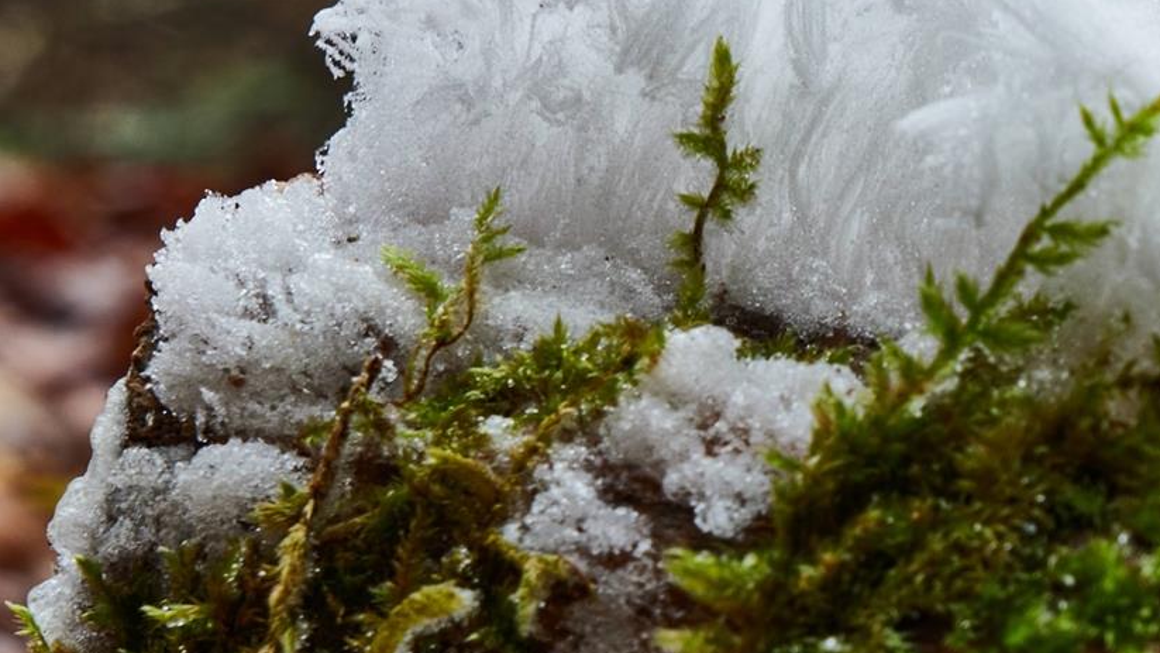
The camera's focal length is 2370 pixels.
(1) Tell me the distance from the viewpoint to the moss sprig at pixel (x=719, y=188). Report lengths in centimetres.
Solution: about 15.4 cm
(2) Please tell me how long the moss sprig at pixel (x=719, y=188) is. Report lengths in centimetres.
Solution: about 1.8 cm
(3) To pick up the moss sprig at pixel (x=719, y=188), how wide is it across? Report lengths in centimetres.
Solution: about 0.5 cm
